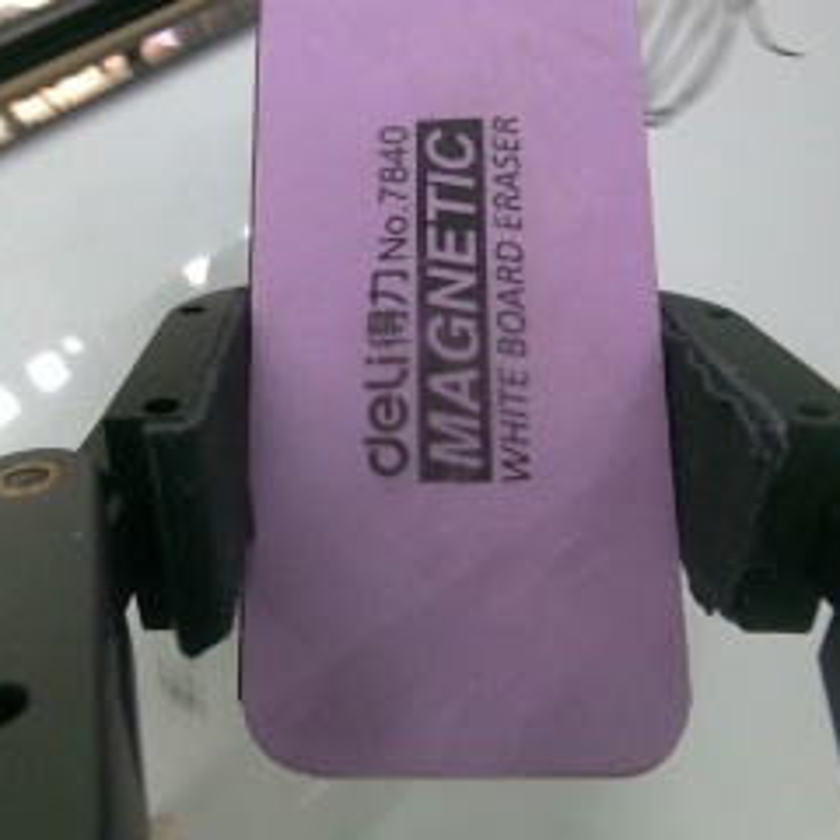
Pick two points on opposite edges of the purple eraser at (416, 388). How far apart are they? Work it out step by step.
Actual size ≈ 5.6 cm
Edge pixels: (253, 388), (663, 388)
Apparent size = 663 - 253 = 410 px
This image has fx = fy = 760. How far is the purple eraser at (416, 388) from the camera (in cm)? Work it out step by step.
Distance = focal length · actual size / apparent size = 760 · 5.6 / 410 = 10.4 cm
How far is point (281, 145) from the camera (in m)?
0.11
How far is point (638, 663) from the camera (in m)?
0.10
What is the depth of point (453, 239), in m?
0.11
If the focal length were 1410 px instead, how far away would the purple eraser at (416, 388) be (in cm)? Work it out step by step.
Distance = focal length · actual size / apparent size = 1410 · 5.6 / 410 = 19.3 cm
